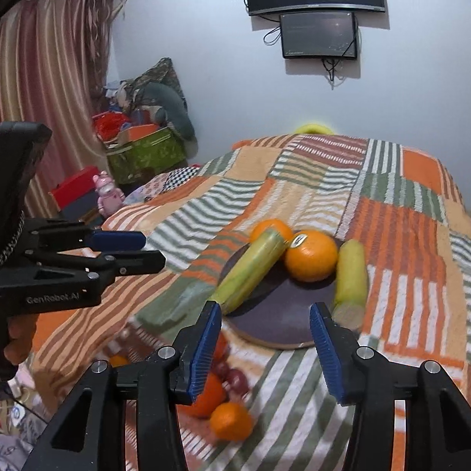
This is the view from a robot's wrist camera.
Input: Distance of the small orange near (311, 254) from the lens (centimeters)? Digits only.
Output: 27.0
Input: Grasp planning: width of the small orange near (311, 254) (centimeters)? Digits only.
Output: 6.3
